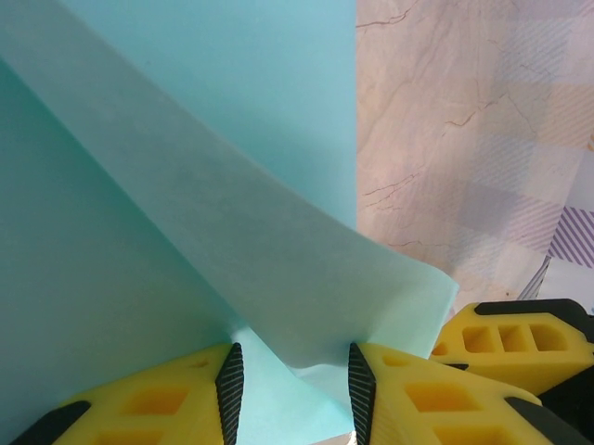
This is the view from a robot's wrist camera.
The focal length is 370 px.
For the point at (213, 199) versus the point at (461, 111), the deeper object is the point at (461, 111).
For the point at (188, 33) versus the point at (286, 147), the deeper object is the point at (286, 147).
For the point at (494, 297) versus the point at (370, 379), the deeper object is the point at (494, 297).
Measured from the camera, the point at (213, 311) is 8.3 cm away.
